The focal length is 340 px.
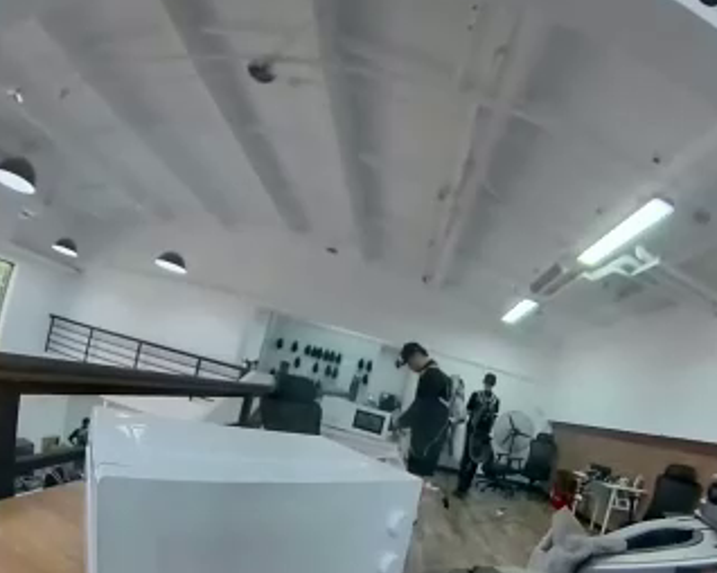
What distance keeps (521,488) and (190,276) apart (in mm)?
7111

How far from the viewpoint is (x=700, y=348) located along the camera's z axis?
244.3cm

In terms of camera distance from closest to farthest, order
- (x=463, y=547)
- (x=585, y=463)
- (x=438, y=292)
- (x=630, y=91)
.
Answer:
(x=630, y=91), (x=463, y=547), (x=585, y=463), (x=438, y=292)

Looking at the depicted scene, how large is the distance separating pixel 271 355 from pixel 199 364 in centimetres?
135.4

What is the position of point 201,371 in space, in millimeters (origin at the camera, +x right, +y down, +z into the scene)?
(-3024, 1440, 6535)

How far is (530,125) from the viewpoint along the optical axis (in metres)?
2.67

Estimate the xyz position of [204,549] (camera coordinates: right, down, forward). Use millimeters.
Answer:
(-185, 255, 298)

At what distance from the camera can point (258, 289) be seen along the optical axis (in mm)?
6563

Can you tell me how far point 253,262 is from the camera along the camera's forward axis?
21.995 feet

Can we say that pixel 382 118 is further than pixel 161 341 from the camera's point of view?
No

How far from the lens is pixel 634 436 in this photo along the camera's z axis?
116.48 inches

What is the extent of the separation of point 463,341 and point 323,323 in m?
2.47

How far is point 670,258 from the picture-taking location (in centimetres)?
261.2

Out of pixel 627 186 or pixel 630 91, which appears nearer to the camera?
pixel 630 91

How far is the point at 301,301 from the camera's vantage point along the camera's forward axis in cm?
641.3

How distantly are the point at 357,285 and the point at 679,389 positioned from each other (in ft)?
17.12

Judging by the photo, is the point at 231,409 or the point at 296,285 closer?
the point at 231,409

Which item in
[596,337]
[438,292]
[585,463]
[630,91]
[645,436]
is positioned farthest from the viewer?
[438,292]

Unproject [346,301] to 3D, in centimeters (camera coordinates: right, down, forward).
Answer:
(-22.1, 25.1, 625.6)

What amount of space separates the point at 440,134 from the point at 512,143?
0.71 meters

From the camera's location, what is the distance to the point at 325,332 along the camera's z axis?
6.29 m

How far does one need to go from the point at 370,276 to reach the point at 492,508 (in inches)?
170.69

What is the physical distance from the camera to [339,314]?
6214mm
